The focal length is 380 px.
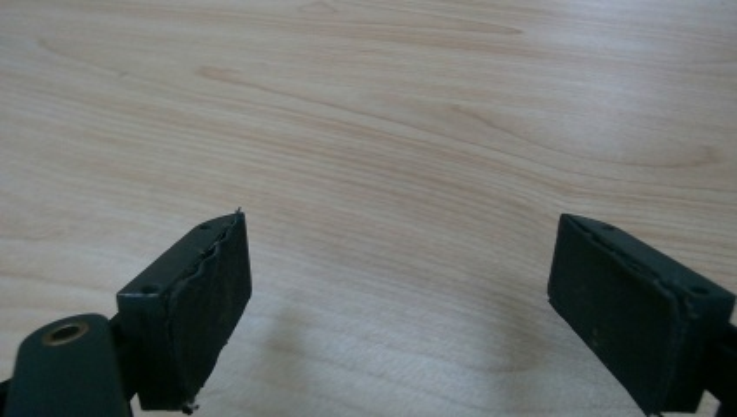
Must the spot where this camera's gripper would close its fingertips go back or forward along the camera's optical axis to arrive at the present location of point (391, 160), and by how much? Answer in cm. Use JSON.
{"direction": "forward", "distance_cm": 3.3}

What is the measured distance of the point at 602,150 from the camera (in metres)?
0.145

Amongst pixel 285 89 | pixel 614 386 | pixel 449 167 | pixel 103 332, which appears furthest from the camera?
pixel 285 89

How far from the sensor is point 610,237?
77 millimetres

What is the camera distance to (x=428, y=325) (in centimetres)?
11.3

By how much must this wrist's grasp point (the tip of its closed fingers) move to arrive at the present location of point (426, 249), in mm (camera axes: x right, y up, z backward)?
(11, -7, -14)

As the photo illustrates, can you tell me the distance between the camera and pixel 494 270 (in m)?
0.122

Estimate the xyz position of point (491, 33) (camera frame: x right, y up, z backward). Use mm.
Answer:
(60, 85, -183)

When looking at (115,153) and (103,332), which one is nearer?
(103,332)

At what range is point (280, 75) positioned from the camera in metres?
0.171

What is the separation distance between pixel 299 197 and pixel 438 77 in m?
0.084

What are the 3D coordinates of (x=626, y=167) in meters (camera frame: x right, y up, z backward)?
(0.097, 0.015, -0.141)

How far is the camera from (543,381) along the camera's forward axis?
0.343 ft

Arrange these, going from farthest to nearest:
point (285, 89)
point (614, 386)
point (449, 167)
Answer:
1. point (285, 89)
2. point (449, 167)
3. point (614, 386)

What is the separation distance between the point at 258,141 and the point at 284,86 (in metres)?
0.033

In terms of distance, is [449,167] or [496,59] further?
[496,59]

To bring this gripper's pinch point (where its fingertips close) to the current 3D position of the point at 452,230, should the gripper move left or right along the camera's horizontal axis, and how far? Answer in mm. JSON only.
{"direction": "right", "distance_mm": 20}

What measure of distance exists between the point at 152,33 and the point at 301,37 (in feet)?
0.252

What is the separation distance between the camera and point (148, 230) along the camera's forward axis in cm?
13.2

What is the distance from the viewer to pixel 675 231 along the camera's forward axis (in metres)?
0.127

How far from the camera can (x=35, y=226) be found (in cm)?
13.4

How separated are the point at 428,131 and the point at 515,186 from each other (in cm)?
4.0

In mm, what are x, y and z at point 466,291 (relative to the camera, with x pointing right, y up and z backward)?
(31, -26, -119)

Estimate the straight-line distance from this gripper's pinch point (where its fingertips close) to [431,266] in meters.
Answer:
0.020

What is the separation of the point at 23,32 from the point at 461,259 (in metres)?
0.243
